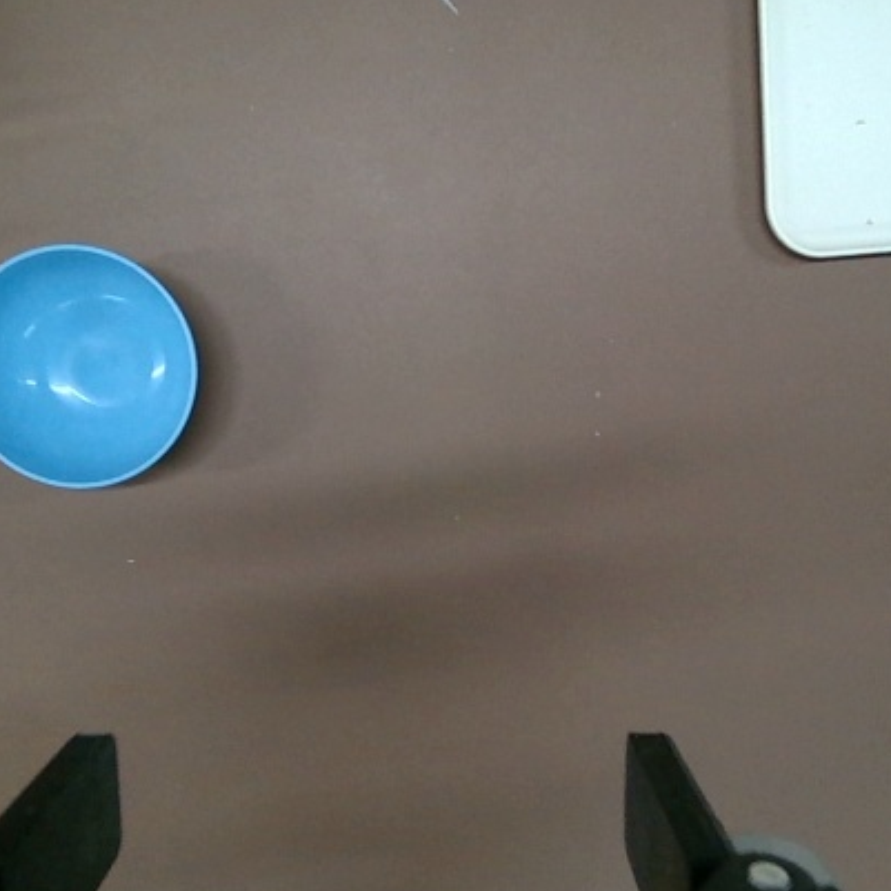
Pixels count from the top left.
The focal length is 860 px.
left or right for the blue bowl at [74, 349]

Left

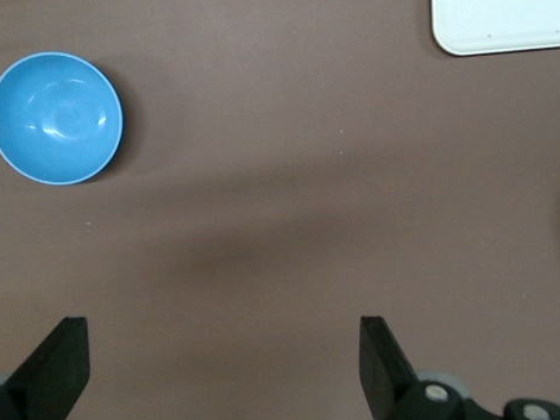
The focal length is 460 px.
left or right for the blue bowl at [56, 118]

Left

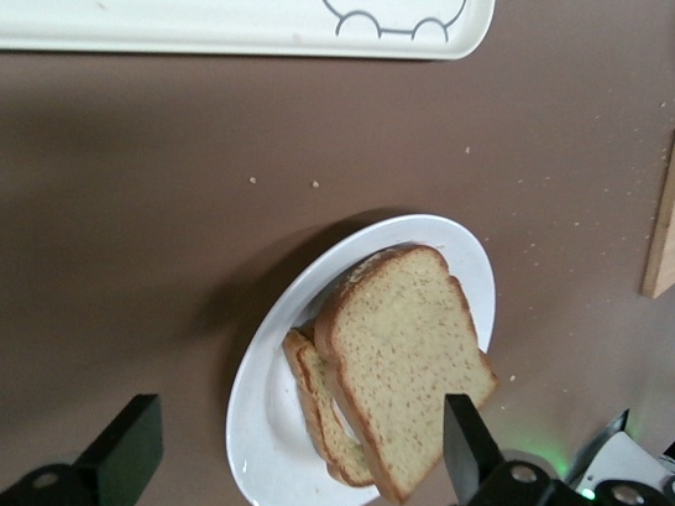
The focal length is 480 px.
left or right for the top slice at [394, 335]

Right

